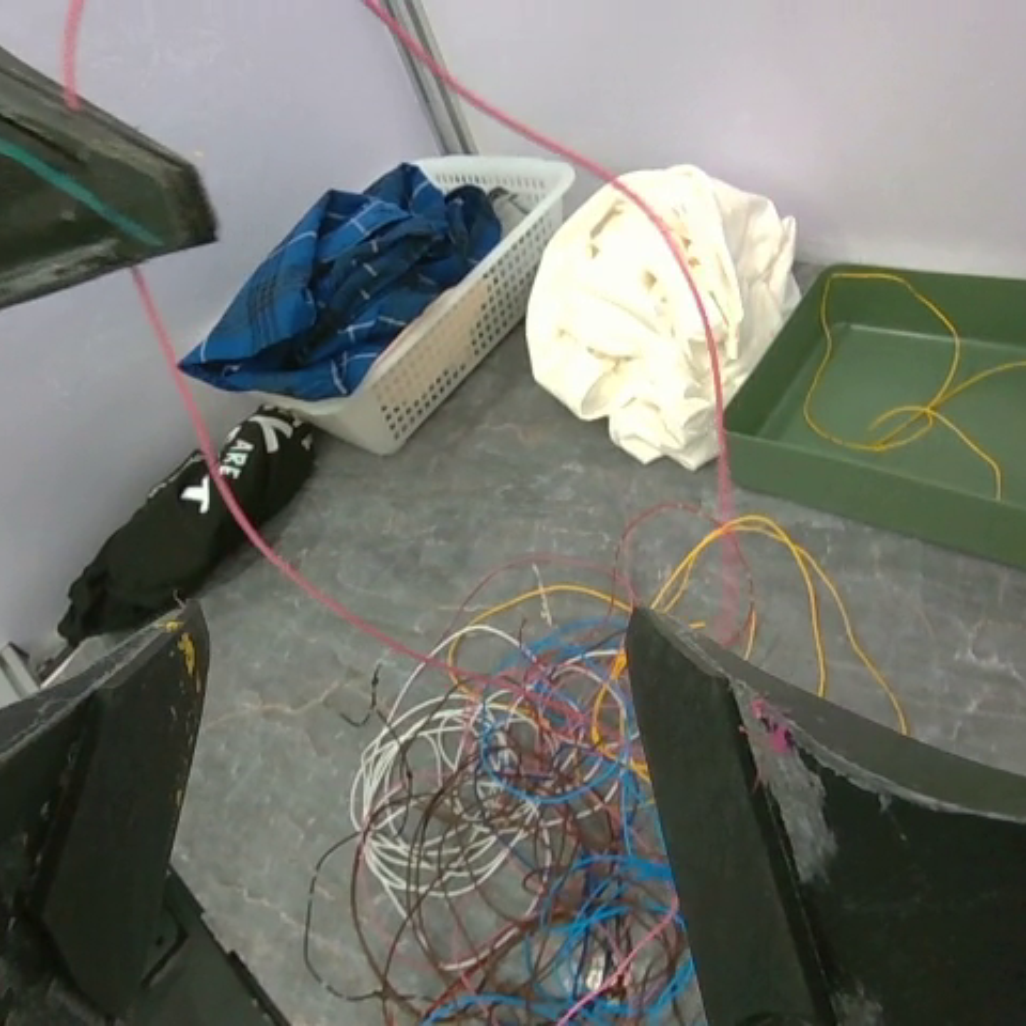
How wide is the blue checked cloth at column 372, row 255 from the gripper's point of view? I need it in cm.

12.0 centimetres

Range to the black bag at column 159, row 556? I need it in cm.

75.6 centimetres

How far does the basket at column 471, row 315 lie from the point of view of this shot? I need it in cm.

74.8 centimetres

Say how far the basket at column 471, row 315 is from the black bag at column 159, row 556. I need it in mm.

356 millimetres

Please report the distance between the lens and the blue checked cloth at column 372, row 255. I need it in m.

0.676 metres

